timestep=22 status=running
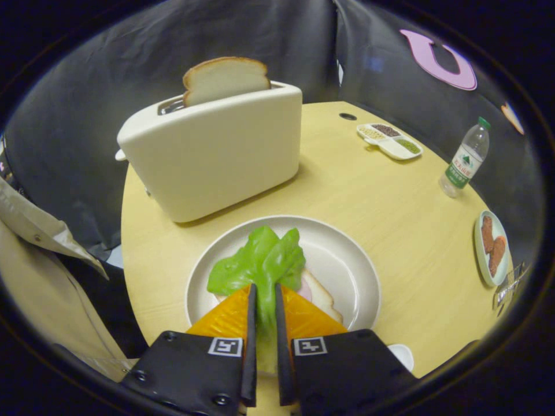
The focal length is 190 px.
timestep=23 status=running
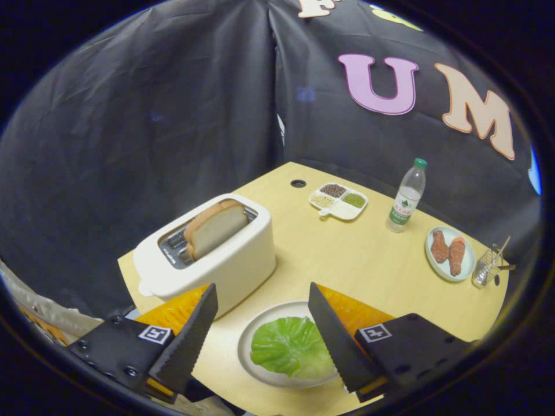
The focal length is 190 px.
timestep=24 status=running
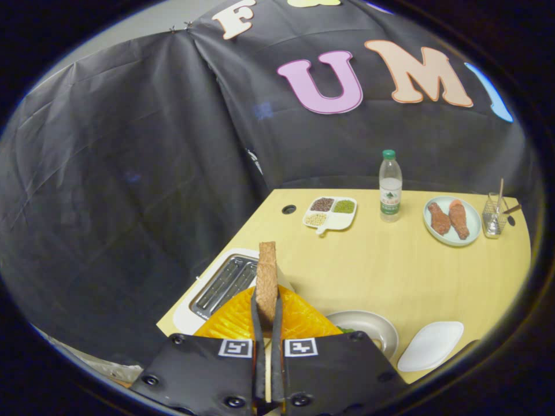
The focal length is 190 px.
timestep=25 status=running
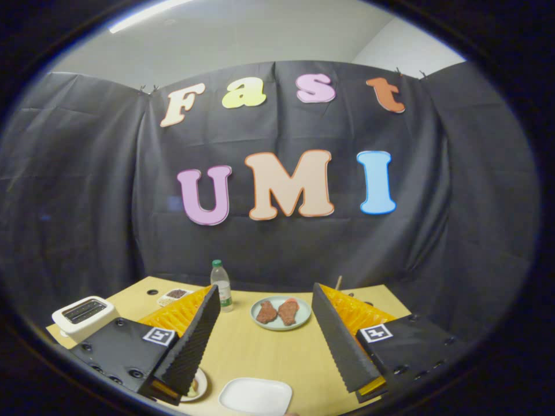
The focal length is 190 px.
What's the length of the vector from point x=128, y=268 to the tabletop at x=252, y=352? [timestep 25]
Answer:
34.1 inches
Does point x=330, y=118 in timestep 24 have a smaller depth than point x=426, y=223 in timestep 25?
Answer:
yes
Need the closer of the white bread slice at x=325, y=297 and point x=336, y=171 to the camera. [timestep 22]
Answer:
the white bread slice at x=325, y=297
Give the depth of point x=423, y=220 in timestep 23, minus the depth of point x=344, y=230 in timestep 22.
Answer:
9.4 inches
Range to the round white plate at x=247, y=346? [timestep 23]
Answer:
8.6 inches
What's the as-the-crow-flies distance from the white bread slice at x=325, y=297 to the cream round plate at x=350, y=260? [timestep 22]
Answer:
2.3 inches
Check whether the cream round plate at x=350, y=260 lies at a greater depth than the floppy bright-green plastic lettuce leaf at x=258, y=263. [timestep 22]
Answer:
yes
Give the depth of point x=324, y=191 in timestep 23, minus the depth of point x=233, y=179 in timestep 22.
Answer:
14.6 inches
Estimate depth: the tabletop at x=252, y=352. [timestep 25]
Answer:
14.1 inches
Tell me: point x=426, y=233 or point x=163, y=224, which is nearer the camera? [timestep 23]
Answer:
point x=426, y=233
